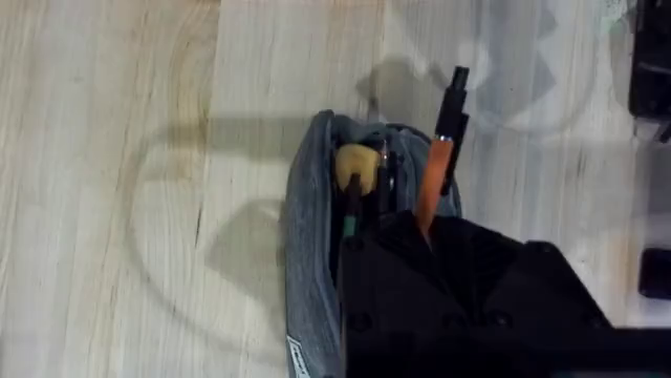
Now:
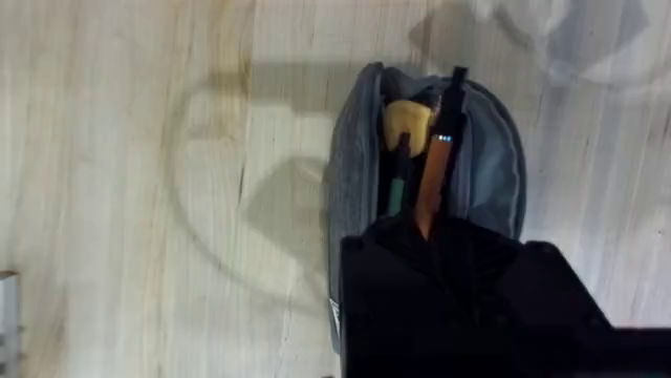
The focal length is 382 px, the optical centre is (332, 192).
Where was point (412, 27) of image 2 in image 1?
[359, 80]
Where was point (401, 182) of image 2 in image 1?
[352, 219]
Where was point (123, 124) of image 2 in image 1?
[77, 166]
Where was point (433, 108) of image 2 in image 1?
[379, 151]
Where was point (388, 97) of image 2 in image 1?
[338, 141]
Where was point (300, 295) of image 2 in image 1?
[257, 337]
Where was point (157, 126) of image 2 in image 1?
[114, 168]
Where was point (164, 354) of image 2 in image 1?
out of view
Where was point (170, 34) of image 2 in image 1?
[130, 81]
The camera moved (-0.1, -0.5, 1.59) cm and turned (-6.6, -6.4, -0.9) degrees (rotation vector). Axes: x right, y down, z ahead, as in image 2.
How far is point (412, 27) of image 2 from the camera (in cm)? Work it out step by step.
Same point in image 1: (359, 80)
Lens distortion: small
With the camera's turn undone = (359, 80) rotated by (6.6, 6.4, 0.9) degrees = (407, 29)
Shift in x = 407 - 412 = -5 px, too small to triangulate
Estimated depth ≈ 29.5 cm
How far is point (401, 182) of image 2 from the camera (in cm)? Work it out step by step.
Same point in image 1: (352, 219)
Lens distortion: small
With the camera's turn undone = (352, 219) rotated by (6.6, 6.4, 0.9) degrees = (395, 176)
Shift in x = 395 - 401 = -6 px, too small to triangulate
Estimated depth ≈ 26.9 cm
